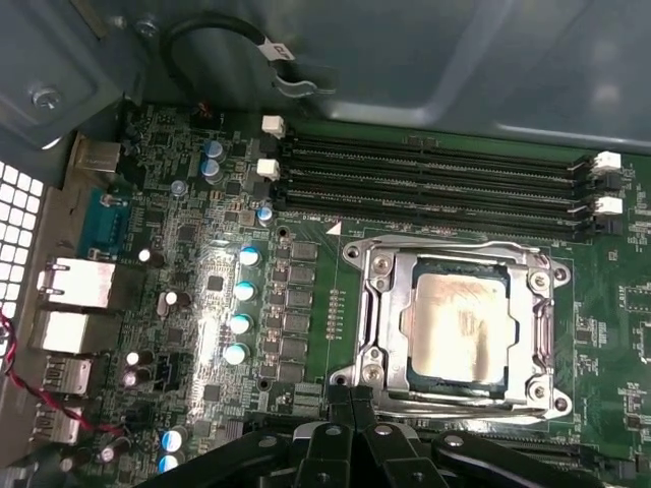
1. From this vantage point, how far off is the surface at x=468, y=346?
16.7 centimetres
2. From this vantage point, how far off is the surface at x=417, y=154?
18.6 centimetres
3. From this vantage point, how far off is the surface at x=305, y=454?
10.8 centimetres
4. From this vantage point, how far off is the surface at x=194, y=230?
18.1 centimetres
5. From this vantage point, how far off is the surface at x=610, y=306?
17.9 centimetres
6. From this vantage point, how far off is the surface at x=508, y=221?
18.3 centimetres
